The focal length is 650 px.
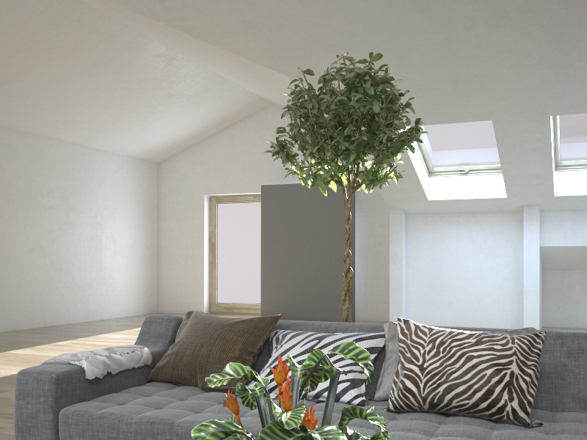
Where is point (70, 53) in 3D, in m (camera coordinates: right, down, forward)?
(-2.62, -1.96, 7.91)

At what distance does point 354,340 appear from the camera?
8.77 feet

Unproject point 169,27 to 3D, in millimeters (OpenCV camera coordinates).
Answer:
(-1207, -1868, 6514)

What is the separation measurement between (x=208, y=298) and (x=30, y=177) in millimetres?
3823

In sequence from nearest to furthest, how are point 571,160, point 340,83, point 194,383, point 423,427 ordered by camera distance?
point 423,427 < point 194,383 < point 340,83 < point 571,160

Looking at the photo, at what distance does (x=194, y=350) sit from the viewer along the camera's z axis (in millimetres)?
2865

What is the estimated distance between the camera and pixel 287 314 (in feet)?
35.1

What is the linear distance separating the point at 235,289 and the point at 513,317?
197 inches

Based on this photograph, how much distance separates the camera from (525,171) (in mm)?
7878

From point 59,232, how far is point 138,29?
3.64 meters

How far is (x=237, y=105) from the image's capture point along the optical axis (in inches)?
432

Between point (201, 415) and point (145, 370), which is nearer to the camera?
point (201, 415)

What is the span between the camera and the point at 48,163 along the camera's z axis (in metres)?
9.75

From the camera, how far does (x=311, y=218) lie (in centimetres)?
1064

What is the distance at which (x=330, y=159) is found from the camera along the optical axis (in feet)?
10.7

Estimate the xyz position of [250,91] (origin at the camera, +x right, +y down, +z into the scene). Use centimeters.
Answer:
(-68, -205, 1061)

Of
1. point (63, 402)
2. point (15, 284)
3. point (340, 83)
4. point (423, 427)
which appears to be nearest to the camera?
point (423, 427)

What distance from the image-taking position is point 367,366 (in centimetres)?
121

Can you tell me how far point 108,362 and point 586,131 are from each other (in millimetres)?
6640

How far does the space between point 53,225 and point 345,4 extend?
598cm

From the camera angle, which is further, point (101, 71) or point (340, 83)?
point (101, 71)

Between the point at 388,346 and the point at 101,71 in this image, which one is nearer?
the point at 388,346

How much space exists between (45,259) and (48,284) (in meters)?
0.36
